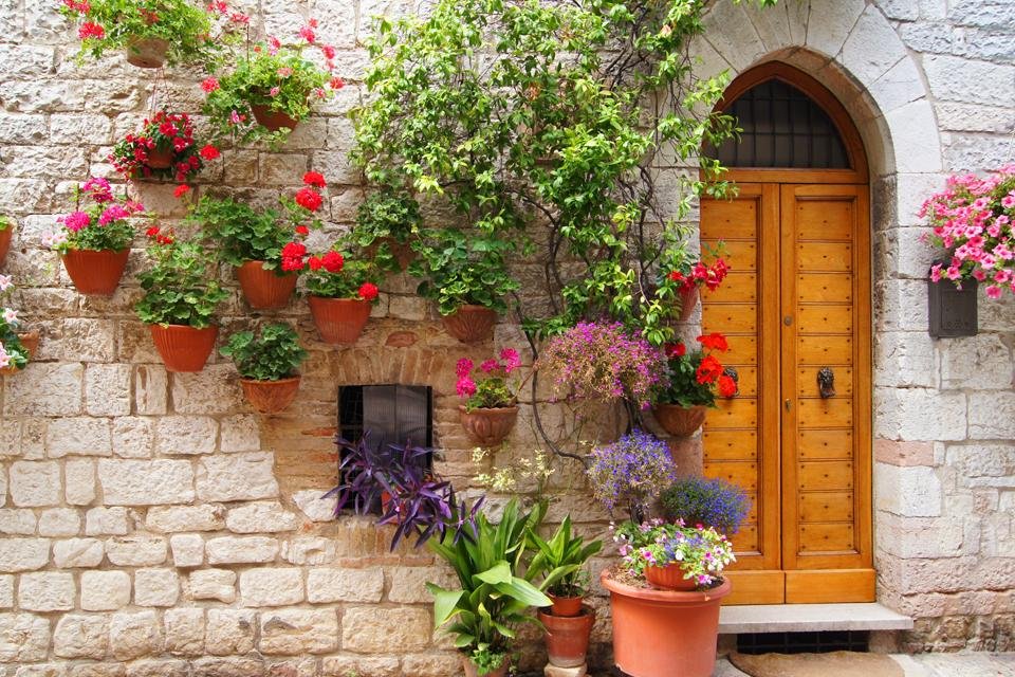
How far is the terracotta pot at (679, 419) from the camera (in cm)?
426.2
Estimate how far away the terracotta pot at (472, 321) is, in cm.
415.6
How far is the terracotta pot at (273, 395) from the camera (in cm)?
402.7
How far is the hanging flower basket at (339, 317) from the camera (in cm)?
407.8
